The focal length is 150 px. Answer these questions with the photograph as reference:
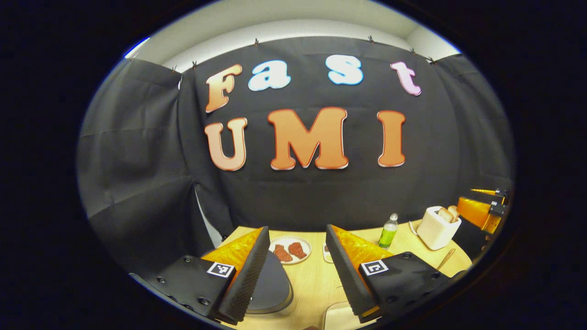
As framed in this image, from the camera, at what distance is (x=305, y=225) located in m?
0.750

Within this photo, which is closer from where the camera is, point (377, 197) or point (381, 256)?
point (381, 256)

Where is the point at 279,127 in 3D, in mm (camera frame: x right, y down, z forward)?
(-69, -214, 690)

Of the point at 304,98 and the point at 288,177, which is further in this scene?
the point at 288,177

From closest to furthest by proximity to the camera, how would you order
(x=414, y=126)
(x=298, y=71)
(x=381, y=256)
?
1. (x=381, y=256)
2. (x=414, y=126)
3. (x=298, y=71)

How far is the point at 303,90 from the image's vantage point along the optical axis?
63.2cm

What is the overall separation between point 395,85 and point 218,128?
1.075 metres

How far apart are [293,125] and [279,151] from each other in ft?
0.524

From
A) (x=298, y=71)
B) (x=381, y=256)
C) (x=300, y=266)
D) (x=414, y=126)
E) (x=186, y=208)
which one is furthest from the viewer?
(x=186, y=208)

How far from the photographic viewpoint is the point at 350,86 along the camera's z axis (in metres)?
0.575

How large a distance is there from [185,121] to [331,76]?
3.516 feet

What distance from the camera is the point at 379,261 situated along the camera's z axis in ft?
0.202

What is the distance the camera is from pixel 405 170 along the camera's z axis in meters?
0.548

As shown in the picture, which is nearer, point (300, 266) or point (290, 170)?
point (300, 266)

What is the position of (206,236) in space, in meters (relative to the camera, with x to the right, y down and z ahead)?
(-0.778, 0.711, 1.001)

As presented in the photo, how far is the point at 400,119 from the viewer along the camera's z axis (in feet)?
1.734

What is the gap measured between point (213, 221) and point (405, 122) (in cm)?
152.9

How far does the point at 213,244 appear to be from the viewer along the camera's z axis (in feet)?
3.466

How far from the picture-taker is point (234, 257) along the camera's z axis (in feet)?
0.266

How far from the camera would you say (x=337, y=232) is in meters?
0.128

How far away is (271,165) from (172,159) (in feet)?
2.411

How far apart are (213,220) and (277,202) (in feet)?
2.328

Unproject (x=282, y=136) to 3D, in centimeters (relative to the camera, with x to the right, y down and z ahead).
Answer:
(-5.5, -16.5, 69.4)
